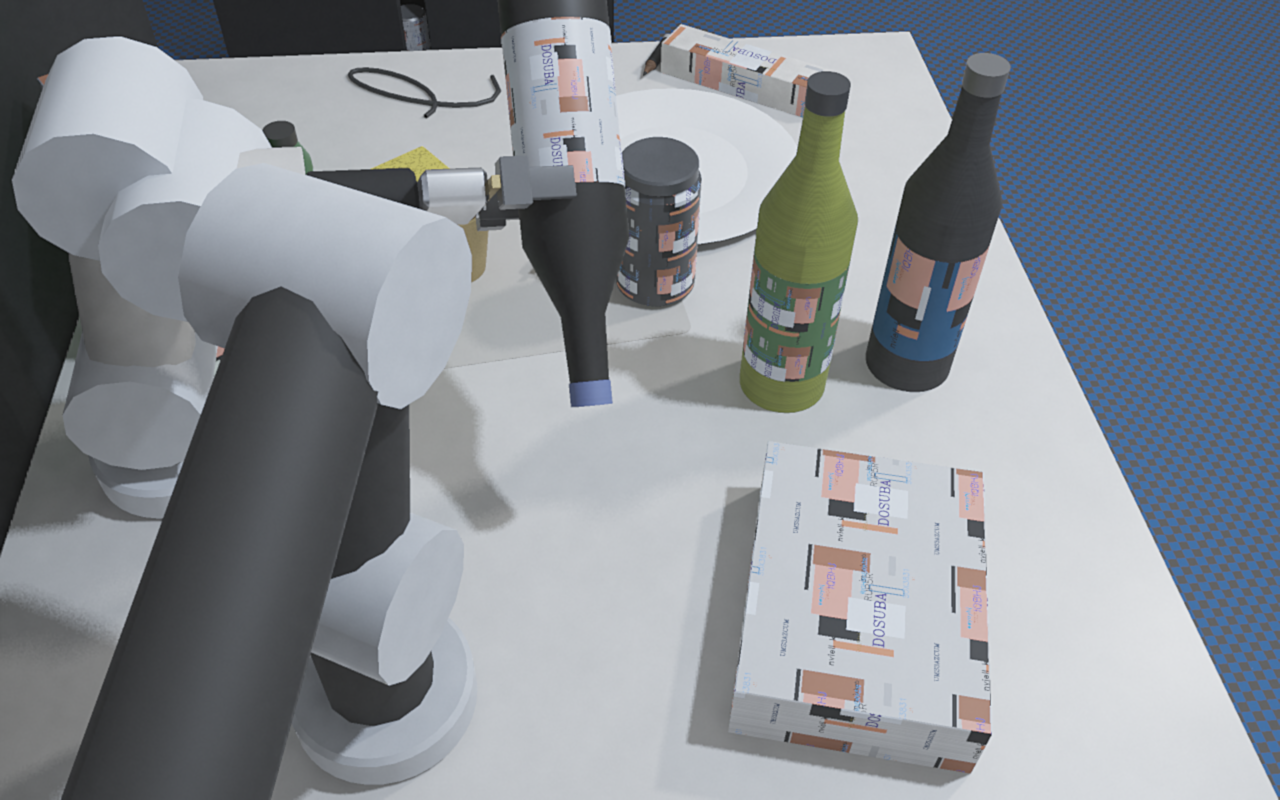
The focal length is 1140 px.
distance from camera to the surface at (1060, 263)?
88.4 inches

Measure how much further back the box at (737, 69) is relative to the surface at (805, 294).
15.7 inches

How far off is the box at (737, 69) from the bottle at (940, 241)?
19.2 inches

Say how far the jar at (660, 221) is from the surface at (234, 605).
24.2 inches

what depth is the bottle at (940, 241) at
34.5 inches

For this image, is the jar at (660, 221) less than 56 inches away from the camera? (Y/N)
Y

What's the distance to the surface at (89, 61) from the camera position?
27.6 inches

